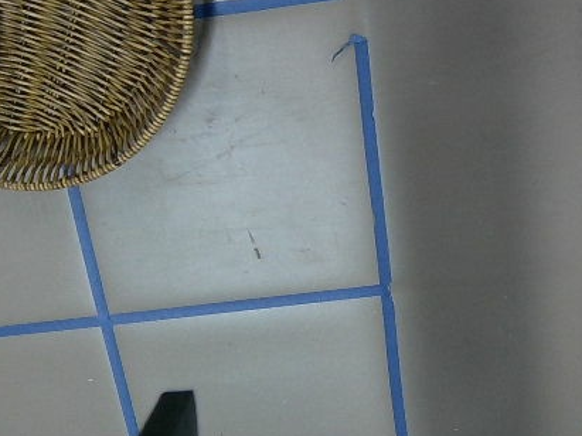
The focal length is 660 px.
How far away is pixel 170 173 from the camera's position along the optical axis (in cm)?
52.1

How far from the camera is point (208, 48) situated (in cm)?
48.5

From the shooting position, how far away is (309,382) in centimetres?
57.5

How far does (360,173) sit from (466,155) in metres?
0.082

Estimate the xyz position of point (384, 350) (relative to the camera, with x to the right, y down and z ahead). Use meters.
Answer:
(0.079, 0.112, 0.560)

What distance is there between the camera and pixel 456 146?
49.6cm

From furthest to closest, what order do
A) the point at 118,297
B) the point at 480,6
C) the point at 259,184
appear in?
the point at 118,297 > the point at 259,184 > the point at 480,6

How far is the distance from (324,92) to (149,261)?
198mm

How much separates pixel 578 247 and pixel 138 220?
0.352m

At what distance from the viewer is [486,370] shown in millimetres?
559

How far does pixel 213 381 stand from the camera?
582 mm

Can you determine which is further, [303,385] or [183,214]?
[303,385]

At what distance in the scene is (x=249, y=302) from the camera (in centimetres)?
55.4

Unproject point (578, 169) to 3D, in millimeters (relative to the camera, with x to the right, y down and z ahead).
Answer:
(221, -37, 494)

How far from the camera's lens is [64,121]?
0.504 m

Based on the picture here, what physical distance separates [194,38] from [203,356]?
264 mm

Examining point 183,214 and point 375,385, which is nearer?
point 183,214

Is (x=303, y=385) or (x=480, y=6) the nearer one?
(x=480, y=6)

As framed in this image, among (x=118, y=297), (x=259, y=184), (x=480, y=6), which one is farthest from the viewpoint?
(x=118, y=297)

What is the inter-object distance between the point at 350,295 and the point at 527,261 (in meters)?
0.146

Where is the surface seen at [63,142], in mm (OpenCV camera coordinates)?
(-169, -57, 504)

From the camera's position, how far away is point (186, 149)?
1.684 ft

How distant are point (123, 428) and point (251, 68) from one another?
0.340 meters
